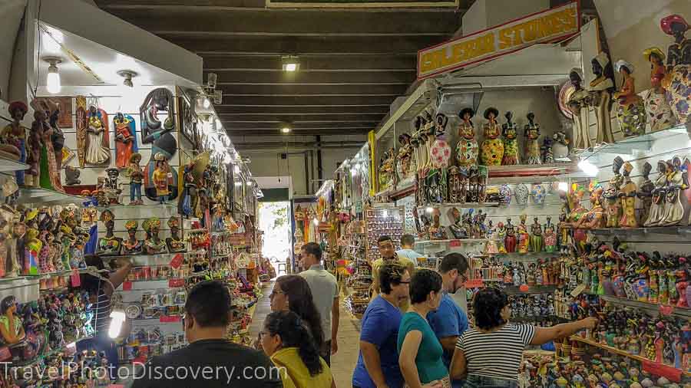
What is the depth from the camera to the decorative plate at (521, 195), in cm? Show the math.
Opposite edges: (522, 183), (521, 204)
Actual span parallel to the image plane ≈ 25.3 cm
Span in the image = √((522 - 521)² + (204 - 183)²) = 21 px
Focal length ≈ 550 px
Distance = focal length × actual span / span in the image = 550 × 25.3 / 21 = 662.6 cm
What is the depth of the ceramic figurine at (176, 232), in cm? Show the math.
Opposite edges: (172, 216), (176, 252)
Actual span parallel to the image plane ≈ 32.5 cm
Span in the image = √((176 - 172)² + (252 - 216)²) = 36 px
Distance = focal length × actual span / span in the image = 550 × 32.5 / 36 = 496.5 cm
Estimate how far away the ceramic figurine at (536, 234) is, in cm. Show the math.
Opposite edges: (535, 217), (536, 252)
Actual span parallel to the image plane ≈ 39.7 cm
Span in the image = √((536 - 535)² + (252 - 217)²) = 35 px
Distance = focal length × actual span / span in the image = 550 × 39.7 / 35 = 623.9 cm
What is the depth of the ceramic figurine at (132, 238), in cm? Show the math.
Opposite edges: (132, 219), (132, 254)
Actual span parallel to the image plane ≈ 30.9 cm
Span in the image = 254 - 219 = 35 px
Distance = focal length × actual span / span in the image = 550 × 30.9 / 35 = 485.6 cm
